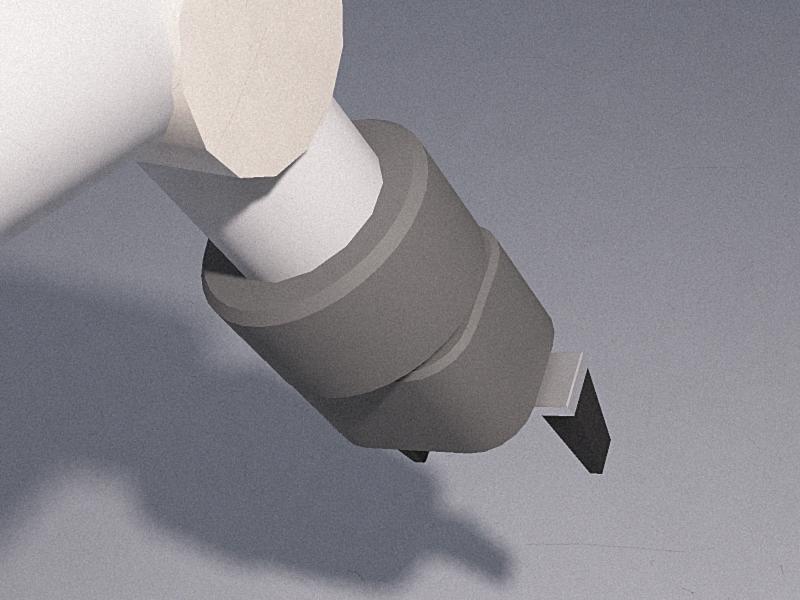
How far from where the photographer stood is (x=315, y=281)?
0.289 m

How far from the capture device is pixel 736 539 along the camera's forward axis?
666mm

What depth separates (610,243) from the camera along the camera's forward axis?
960mm

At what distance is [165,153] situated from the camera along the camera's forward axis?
249 millimetres

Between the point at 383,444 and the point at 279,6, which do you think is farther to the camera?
the point at 383,444

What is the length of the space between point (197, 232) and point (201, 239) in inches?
0.60

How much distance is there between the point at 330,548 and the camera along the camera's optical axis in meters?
0.691

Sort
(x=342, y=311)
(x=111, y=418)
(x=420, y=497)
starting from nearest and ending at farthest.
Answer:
(x=342, y=311) → (x=420, y=497) → (x=111, y=418)

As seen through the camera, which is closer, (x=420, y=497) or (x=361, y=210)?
(x=361, y=210)

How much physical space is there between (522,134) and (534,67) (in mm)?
179

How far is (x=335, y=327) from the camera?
0.955 ft

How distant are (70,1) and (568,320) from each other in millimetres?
702

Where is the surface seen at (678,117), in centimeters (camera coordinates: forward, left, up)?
(115.3, -28.8, 18.9)

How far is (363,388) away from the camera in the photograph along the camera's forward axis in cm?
31.0

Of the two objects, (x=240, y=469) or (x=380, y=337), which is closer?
(x=380, y=337)

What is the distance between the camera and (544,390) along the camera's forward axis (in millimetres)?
343

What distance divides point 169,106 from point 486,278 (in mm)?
121

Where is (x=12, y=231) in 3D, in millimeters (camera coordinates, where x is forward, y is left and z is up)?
(187, 65, 12)

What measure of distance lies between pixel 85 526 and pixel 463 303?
0.498 meters

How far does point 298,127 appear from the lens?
0.268m

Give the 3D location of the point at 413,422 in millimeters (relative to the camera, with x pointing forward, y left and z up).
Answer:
(334, -4, -37)

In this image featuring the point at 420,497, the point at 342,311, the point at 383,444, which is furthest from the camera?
the point at 420,497

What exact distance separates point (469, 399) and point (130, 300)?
685 mm
